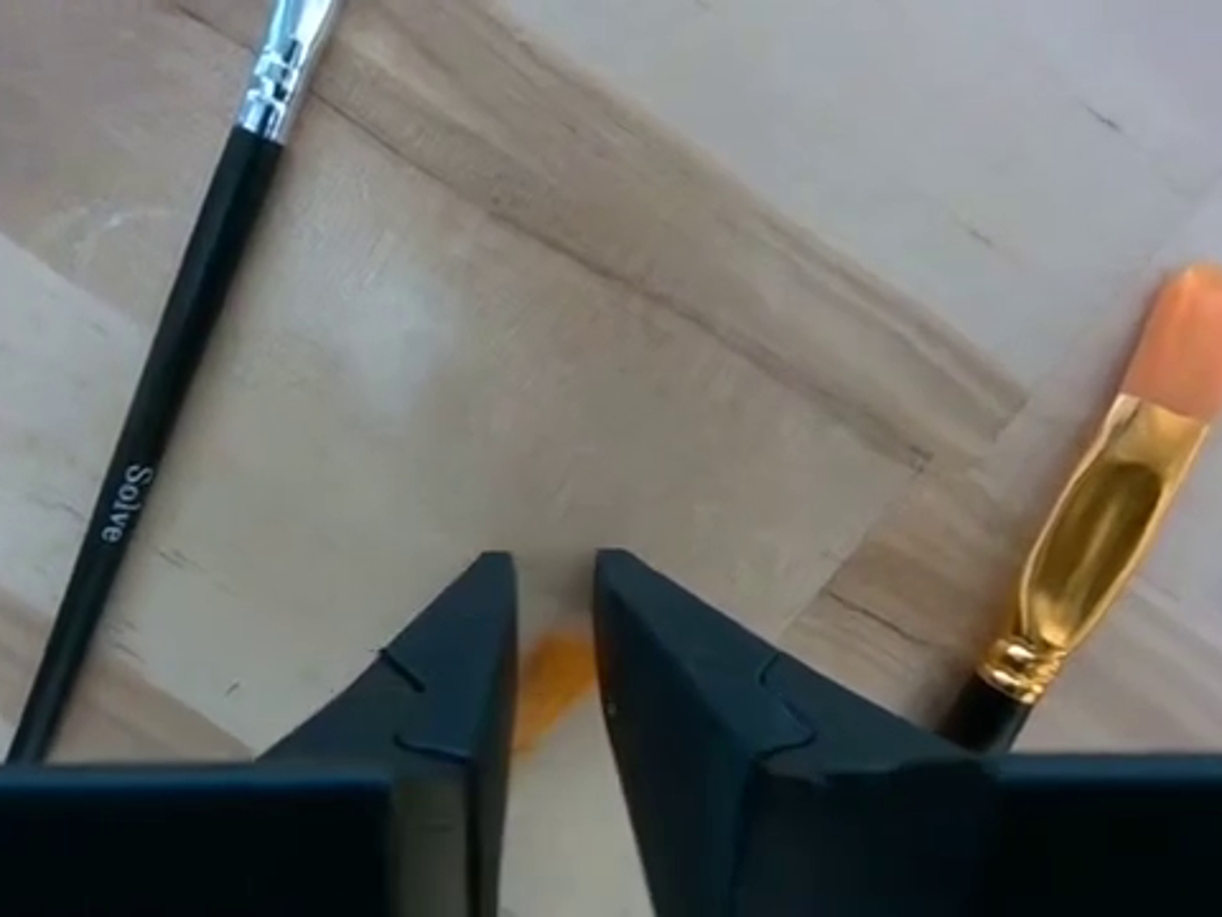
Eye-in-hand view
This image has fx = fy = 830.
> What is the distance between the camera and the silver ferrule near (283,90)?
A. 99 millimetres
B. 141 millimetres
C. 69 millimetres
A
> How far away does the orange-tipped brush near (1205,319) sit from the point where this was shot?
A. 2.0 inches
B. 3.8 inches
B
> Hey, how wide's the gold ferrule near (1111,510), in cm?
1.2 centimetres
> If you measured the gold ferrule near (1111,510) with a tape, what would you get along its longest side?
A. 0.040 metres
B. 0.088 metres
A
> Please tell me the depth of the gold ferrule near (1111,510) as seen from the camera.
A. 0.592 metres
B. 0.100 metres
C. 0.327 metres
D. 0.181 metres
B
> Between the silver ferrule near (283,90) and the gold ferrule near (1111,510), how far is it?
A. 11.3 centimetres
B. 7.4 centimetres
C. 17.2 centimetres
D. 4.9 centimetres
A
